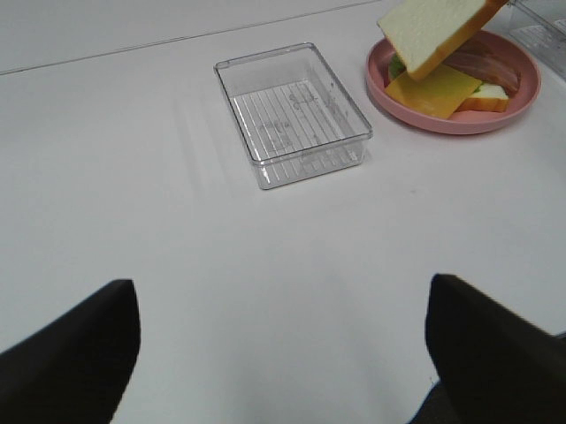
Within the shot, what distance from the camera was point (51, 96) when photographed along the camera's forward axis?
0.60 m

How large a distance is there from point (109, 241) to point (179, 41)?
37.0 cm

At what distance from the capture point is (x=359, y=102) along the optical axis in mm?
564

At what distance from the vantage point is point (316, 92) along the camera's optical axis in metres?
0.58

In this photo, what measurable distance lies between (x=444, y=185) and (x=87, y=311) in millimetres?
431

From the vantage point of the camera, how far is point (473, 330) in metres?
0.10

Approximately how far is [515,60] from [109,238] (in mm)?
534

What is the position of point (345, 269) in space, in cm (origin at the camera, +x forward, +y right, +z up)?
(40.5, 5.9, -7.2)

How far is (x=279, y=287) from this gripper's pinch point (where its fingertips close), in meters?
0.28

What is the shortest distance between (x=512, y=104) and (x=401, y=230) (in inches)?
9.28

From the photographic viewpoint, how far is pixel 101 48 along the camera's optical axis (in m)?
0.67

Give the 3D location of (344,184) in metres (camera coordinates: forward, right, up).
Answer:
(0.474, 0.068, 0.009)

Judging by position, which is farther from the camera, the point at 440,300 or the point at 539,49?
the point at 539,49

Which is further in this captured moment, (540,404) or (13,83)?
(13,83)

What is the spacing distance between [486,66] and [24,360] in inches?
23.22

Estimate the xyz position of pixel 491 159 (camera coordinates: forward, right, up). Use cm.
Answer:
(48.8, 23.3, 3.7)

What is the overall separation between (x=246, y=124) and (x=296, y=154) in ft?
0.42

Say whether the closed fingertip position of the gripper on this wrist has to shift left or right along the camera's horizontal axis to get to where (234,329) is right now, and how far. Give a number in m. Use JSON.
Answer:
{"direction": "left", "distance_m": 0.040}

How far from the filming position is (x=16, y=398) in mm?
67

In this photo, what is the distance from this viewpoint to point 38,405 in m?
0.07

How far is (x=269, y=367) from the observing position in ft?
1.15

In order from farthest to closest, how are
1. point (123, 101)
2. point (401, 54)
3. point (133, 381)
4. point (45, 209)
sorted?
1. point (123, 101)
2. point (401, 54)
3. point (45, 209)
4. point (133, 381)

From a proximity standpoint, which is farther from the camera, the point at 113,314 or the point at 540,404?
the point at 113,314

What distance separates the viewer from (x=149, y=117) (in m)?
0.56

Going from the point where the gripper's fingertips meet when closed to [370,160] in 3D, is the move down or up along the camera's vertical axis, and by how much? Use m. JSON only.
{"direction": "up", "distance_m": 0.069}

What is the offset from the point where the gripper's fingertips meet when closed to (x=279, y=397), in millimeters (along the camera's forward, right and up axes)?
(213, -2, -124)

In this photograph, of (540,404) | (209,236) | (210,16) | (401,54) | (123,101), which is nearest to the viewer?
(540,404)
